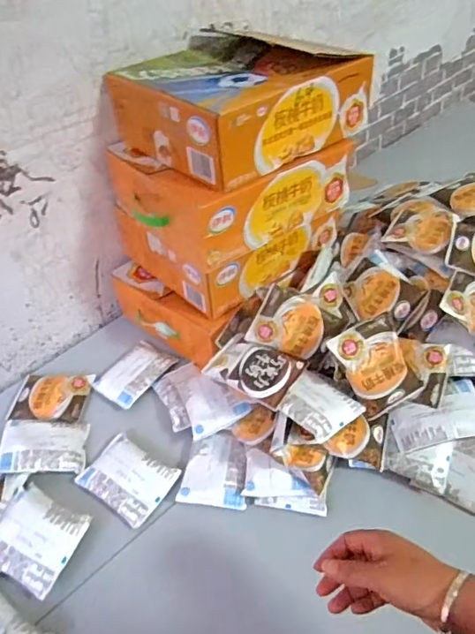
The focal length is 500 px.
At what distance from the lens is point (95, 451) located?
789 millimetres

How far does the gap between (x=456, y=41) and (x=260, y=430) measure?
1.315 m

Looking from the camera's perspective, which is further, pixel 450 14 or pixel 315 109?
pixel 450 14

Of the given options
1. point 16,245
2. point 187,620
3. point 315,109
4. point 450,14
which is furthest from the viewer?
point 450,14

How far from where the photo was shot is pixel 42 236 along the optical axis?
0.826 m

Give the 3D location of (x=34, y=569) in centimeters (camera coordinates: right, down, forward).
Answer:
(-26.2, 32.7, 64.6)

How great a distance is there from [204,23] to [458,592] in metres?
0.867

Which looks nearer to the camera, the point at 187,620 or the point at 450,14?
the point at 187,620

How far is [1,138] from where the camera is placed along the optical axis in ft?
2.326

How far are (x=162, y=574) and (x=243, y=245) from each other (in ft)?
1.545

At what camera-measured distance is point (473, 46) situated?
4.934 feet

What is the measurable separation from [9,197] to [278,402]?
506 mm

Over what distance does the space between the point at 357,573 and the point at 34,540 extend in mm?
444

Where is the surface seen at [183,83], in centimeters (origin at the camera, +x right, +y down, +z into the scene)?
(-7.7, -33.1, 70.8)

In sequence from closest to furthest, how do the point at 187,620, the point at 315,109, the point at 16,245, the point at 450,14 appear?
the point at 187,620 → the point at 315,109 → the point at 16,245 → the point at 450,14

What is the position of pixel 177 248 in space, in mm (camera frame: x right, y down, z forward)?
(-91, -105, 766)

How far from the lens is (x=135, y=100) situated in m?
0.732

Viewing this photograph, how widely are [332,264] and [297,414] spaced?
1.141 feet

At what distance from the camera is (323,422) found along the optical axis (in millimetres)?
671

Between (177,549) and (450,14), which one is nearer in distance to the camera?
(177,549)

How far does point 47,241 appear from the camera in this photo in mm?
837

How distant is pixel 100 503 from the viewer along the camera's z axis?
0.718 m

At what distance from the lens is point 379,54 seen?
1224mm
